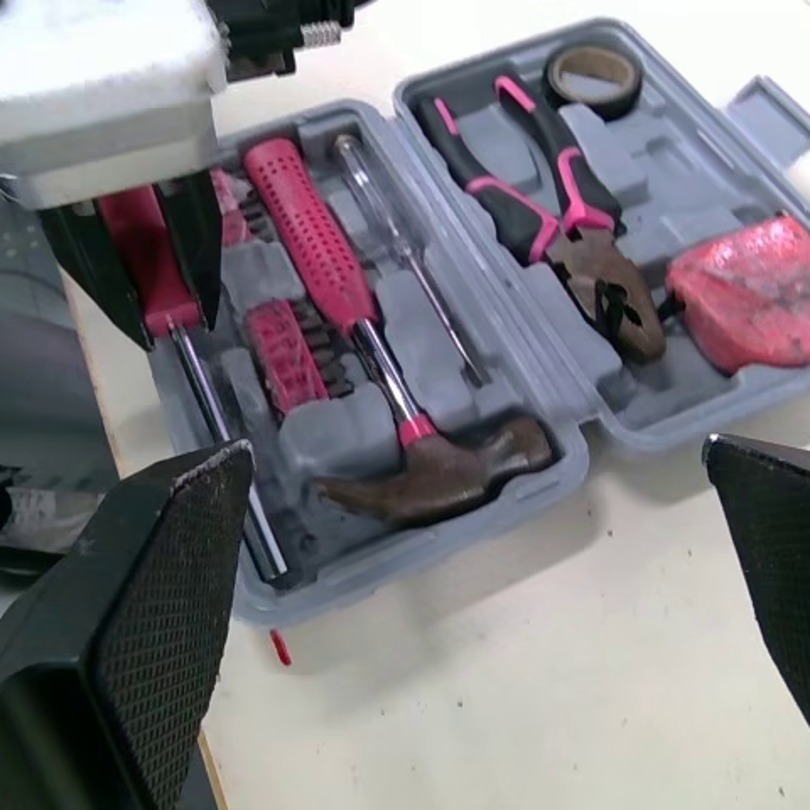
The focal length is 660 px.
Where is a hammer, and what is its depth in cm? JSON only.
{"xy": [446, 480], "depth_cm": 20.6}
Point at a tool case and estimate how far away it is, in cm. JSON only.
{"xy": [694, 169], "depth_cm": 27.0}
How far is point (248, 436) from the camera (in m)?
0.22
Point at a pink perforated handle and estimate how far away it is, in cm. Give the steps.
Position in the image: (326, 262)
Opposite edges: (287, 248), (335, 223)
Apparent span = sqrt((335 - 287)^2 + (248 - 223)^2) = 54 px
True span ≈ 2.1 cm
Distance from the camera = focal length * true span / apparent span = 660 * 2.1 / 54 = 25.7 cm
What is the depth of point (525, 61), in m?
0.30
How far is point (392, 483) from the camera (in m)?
0.21
